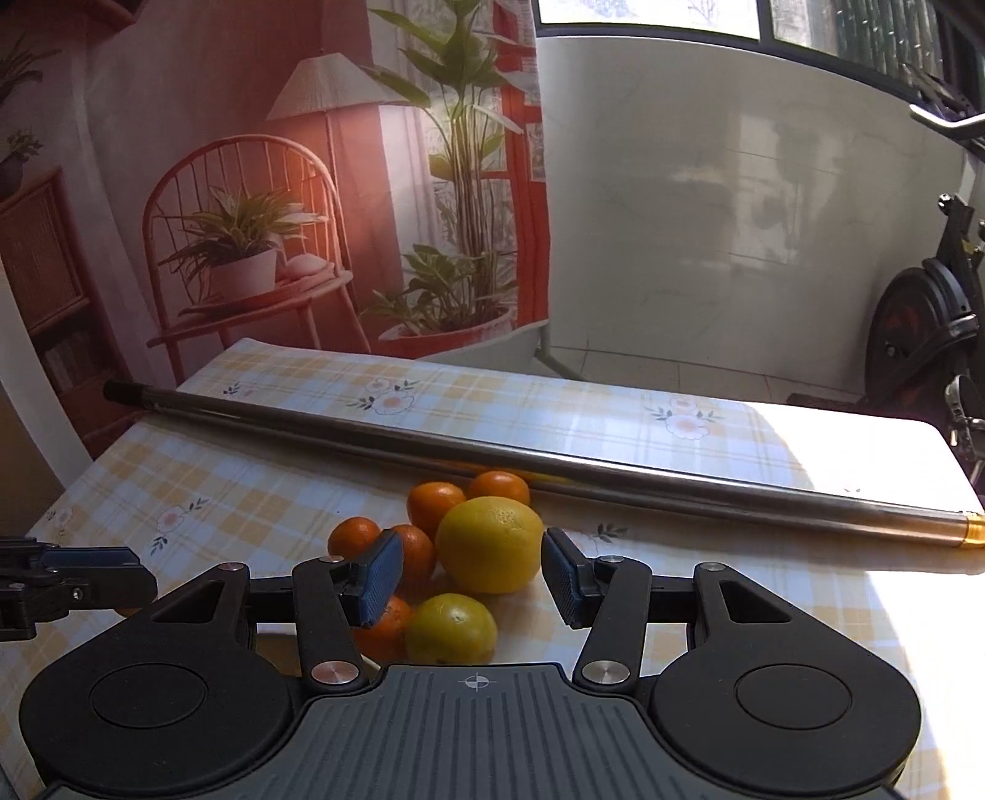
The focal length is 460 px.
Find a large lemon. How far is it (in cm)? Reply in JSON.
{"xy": [487, 540], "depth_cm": 23.5}
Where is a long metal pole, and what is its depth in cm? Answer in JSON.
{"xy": [647, 487], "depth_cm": 28.3}
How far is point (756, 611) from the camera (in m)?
0.074
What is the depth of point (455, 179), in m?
0.888
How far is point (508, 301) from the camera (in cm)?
110.3
